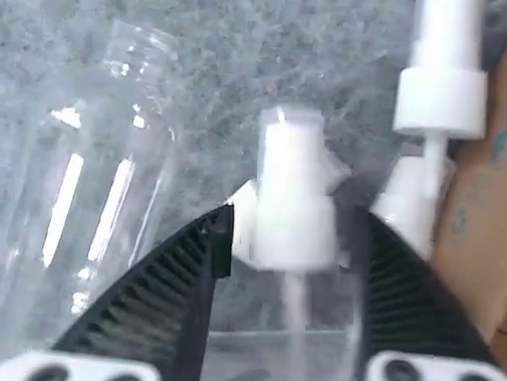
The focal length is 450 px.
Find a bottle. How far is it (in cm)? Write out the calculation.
Pixel: (93, 193)
Endpoints: (22, 182), (157, 222)
Span in the image = sqrt((157 - 22)**2 + (222 - 182)**2) = 141 px
True span ~ 4.7 cm
Distance = focal length * true span / span in the image = 450 * 4.7 / 141 = 15.0 cm
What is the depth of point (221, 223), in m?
0.117
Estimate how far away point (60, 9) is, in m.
0.144
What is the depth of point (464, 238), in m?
0.115
